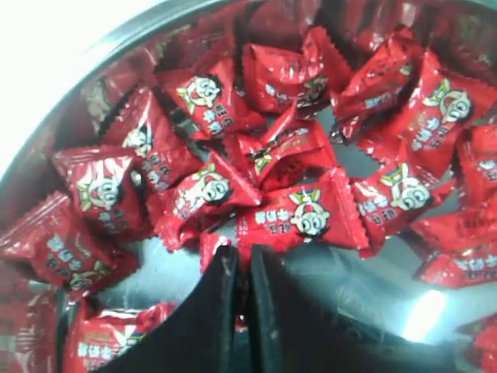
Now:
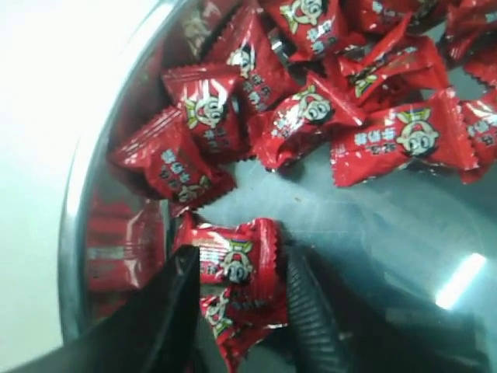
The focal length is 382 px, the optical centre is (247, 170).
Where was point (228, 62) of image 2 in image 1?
[125, 142]
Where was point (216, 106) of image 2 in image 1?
[110, 188]
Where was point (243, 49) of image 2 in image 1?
[140, 129]
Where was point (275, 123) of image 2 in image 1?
[176, 202]
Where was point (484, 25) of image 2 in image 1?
[365, 109]
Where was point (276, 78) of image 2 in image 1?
[175, 157]
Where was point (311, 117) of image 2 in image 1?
[209, 198]
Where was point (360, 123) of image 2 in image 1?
[258, 202]
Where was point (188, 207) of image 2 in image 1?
[86, 293]
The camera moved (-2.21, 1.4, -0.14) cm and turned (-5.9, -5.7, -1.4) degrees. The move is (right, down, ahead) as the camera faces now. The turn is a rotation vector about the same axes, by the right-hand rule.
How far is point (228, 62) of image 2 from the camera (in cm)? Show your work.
Match in image 1: (125, 142)
Lens distortion: small
Without the rotation = (125, 142) rotated by (5.9, 5.7, 1.4) degrees = (166, 101)
Parallax in x = 166 - 228 = -62 px
Pixels from centre = 166 - 247 = -81 px
Depth = (focal length × move right - pixels from centre × move ahead) / parallax = (382 × (-2.21) - (-81) × (-0.14)) / (-62) = (-844.22 - 11.34) / (-62) = -855.56 / (-62) = 13.8 cm
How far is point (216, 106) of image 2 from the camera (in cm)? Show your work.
Match in image 1: (110, 188)
Lens distortion: small
Without the rotation = (110, 188) rotated by (5.9, 5.7, 1.4) degrees = (152, 146)
Parallax in x = 152 - 216 = -64 px
Pixels from centre = 152 - 247 = -95 px
Depth = (focal length × move right - pixels from centre × move ahead) / parallax = (382 × (-2.21) - (-95) × (-0.14)) / (-64) = (-844.22 - 13.3) / (-64) = -857.52 / (-64) = 13.4 cm
